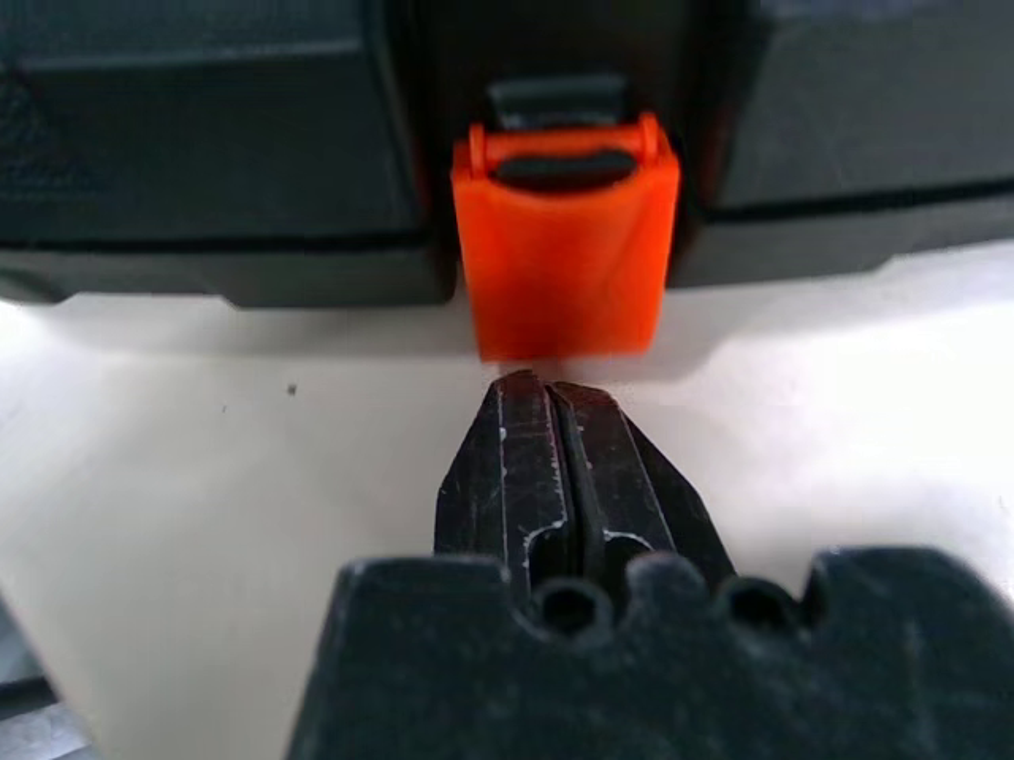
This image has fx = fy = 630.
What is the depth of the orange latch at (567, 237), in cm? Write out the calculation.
True size ≈ 2.5 cm
Endpoints: (461, 245), (673, 231)
Size in pixels = √((673 − 461)² + (245 − 231)²) = 212 px
Depth = focal length × true size ÷ size in pixels = 630 × 2.5 ÷ 212 = 7.4 cm
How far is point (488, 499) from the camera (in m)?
0.069
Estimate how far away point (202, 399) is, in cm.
11.1
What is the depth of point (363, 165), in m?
0.067
